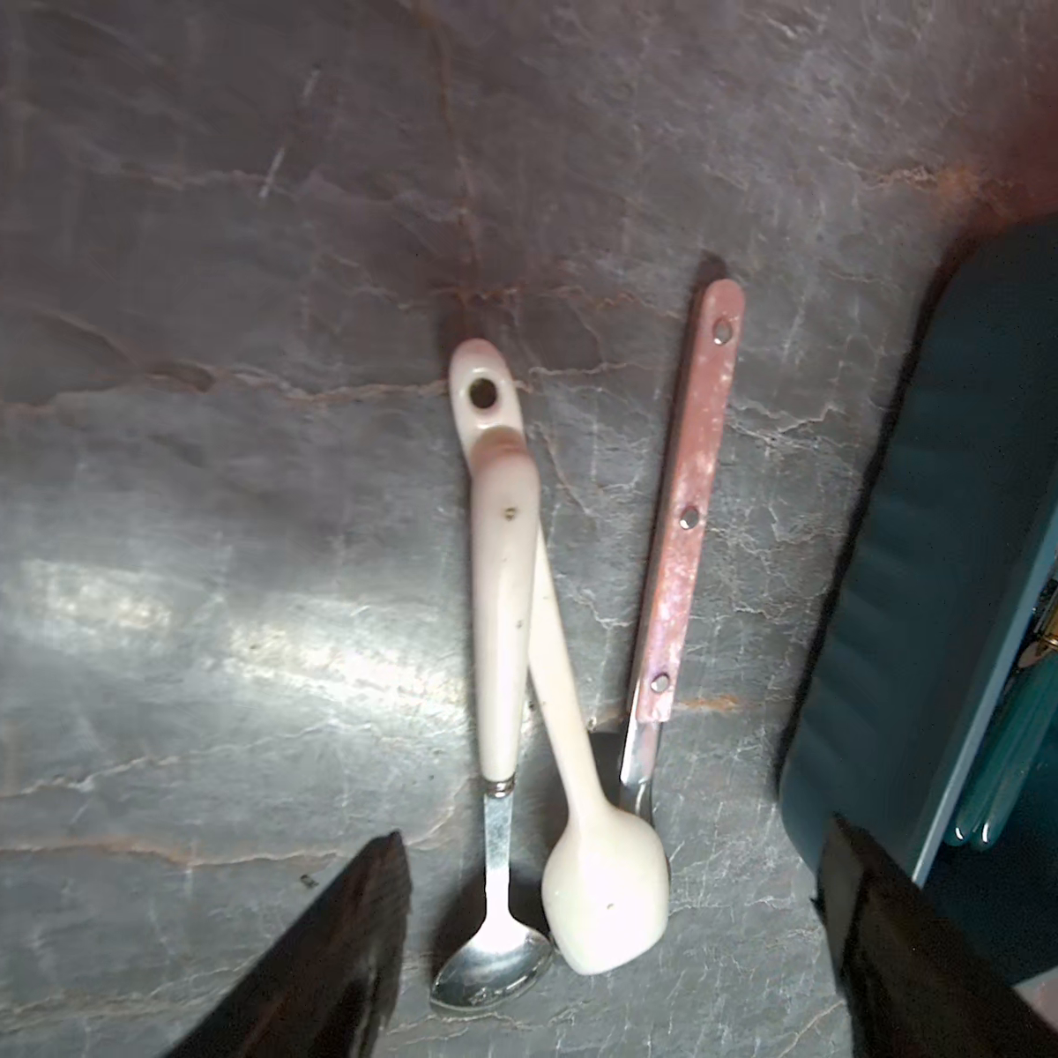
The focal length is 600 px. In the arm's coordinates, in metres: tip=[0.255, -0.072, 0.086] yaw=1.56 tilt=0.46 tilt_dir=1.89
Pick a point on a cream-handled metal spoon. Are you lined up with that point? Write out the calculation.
Cream-handled metal spoon: pixel (502, 595)
Spot straight below the gripper: (513, 668)
Offset right in the image ≈ -0.002 m
Offset up in the image ≈ 0.019 m
Image right, in the arm's axes = (cos(yaw), sin(yaw)) = (cos(1.56), sin(1.56)) = (0.011, 1.000)
Image up, in the arm's axes = (-sin(yaw), cos(yaw)) = (-1.000, 0.011)
Move = offset right × image right + offset up × image up = -0.002 × (0.011, 1.000) + 0.019 × (-1.000, 0.011) = (-0.019, -0.002) m
Goal = tip + move = (0.255, -0.072) + (-0.019, -0.002) = (0.236, -0.074) m
Length of the move = √((-0.019)² + (-0.002)²) = 0.019 m
Lined up (within 0.02 m)? 0.019 < 0.02, so yes
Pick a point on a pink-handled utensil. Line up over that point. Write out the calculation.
Pink-handled utensil: pixel (684, 512)
Spot straight below the gripper: (513, 668)
Offset right in the image ≈ 0.049 m
Offset up in the image ≈ 0.031 m
Image right, in the arm's axes = (cos(yaw), sin(yaw)) = (cos(1.56), sin(1.56)) = (0.011, 1.000)
Image up, in the arm's axes = (-sin(yaw), cos(yaw)) = (-1.000, 0.011)
Move = offset right × image right + offset up × image up = 0.049 × (0.011, 1.000) + 0.031 × (-1.000, 0.011) = (-0.030, 0.049) m
Goal = tip + move = (0.255, -0.072) + (-0.030, 0.049) = (0.225, -0.023) m
Length of the move = √((-0.030)² + 0.049²) = 0.057 m
Already lined up (within 0.02 m)? 0.057 ≥ 0.02, so no
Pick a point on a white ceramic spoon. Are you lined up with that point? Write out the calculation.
White ceramic spoon: pixel (601, 880)
Spot straight below the gripper: (513, 668)
Offset right in the image ≈ 0.018 m
Offset up in the image ≈ -0.062 m
Image right, in the arm's axes = (cos(yaw), sin(yaw)) = (cos(1.56), sin(1.56)) = (0.011, 1.000)
Image up, in the arm's axes = (-sin(yaw), cos(yaw)) = (-1.000, 0.011)
Move = offset right × image right + offset up × image up = 0.018 × (0.011, 1.000) + (-0.062) × (-1.000, 0.011) = (0.062, 0.017) m
Goal = tip + move = (0.255, -0.072) + (0.062, 0.017) = (0.317, -0.055) m
Length of the move = √(0.062² + 0.017²) = 0.064 m
Lined up (within 0.02 m)? 0.064 ≥ 0.02, so no
